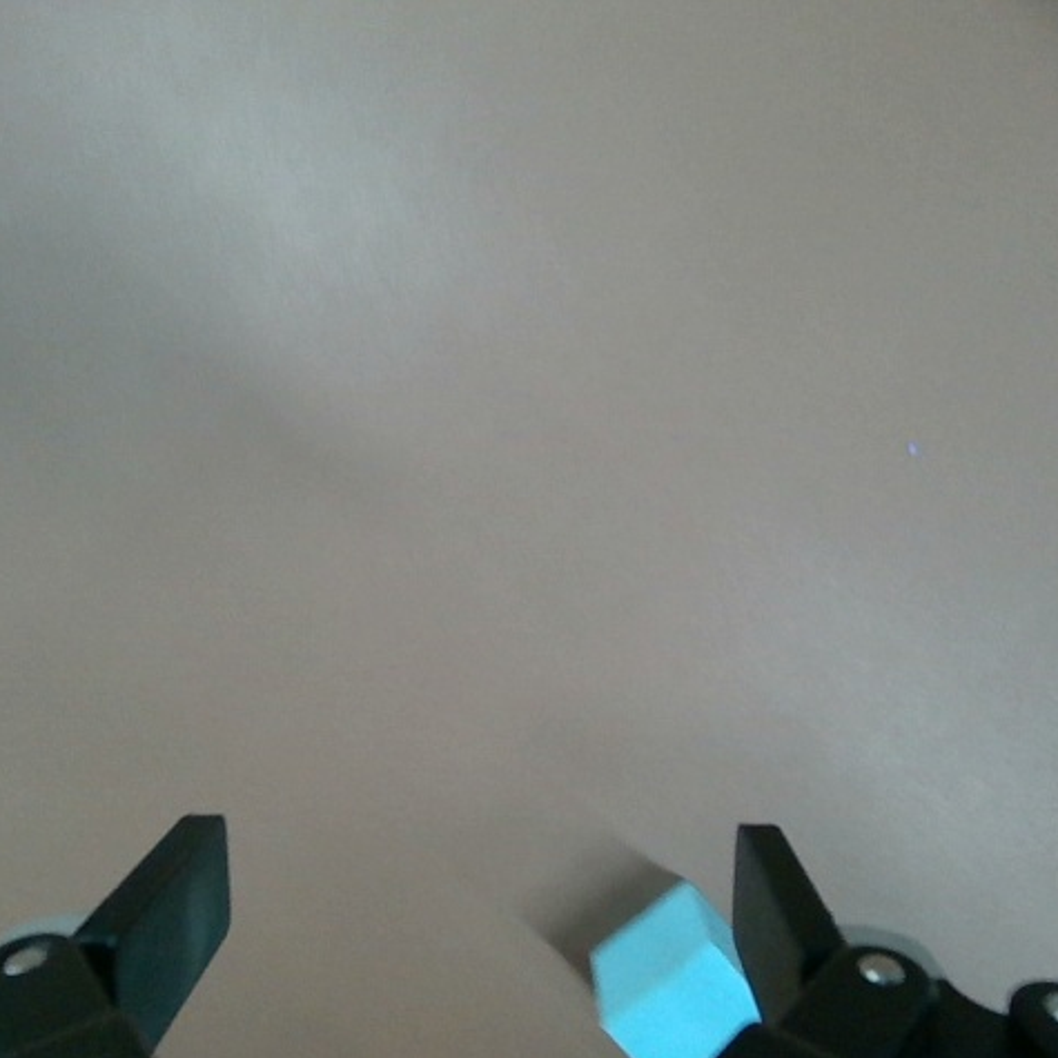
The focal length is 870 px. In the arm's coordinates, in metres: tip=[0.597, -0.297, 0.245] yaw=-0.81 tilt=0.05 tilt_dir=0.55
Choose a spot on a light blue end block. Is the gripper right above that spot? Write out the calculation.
Light blue end block: at (671, 987)
Spot straight below the gripper: (511, 651)
Offset right in the image ≈ 0.064 m
Offset up in the image ≈ -0.129 m
Image right, in the arm's axes = (cos(yaw), sin(yaw)) = (cos(-0.81), sin(-0.81)) = (0.689, -0.724)
Image up, in the arm's axes = (-sin(yaw), cos(yaw)) = (0.724, 0.689)
Move = offset right × image right + offset up × image up = 0.064 × (0.689, -0.724) + (-0.129) × (0.724, 0.689) = (-0.049, -0.135) m
Target = tip + move = (0.597, -0.297) + (-0.049, -0.135) = (0.548, -0.432) m
Length of the move = √((-0.049)² + (-0.135)²) = 0.144 m
Lined up (within 0.02 m)? 0.144 ≥ 0.02, so no
